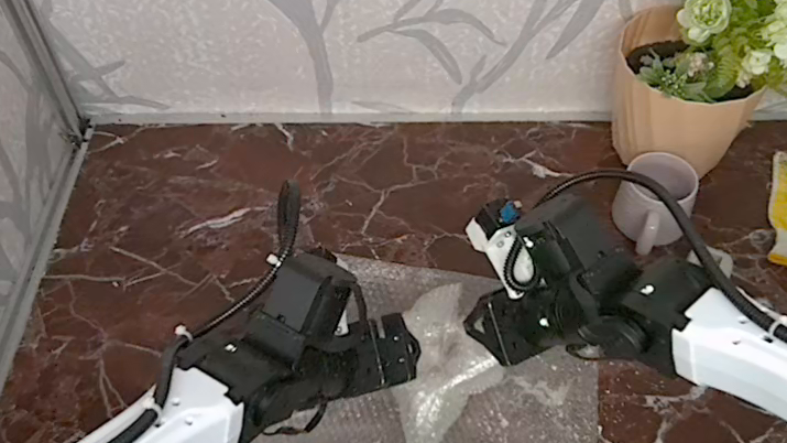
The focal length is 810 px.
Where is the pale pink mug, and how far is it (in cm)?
(641, 213), 103.4 cm
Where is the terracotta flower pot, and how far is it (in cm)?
(647, 119), 105.1 cm
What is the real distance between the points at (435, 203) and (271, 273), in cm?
49.2
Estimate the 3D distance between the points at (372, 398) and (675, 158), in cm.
54.5
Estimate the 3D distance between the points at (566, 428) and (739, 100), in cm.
45.7
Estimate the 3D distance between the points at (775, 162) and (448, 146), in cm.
47.4
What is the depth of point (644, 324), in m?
0.591
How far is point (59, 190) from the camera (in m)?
1.211
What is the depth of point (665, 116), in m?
1.031
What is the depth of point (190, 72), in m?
1.210
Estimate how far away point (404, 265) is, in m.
1.051
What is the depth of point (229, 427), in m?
0.570
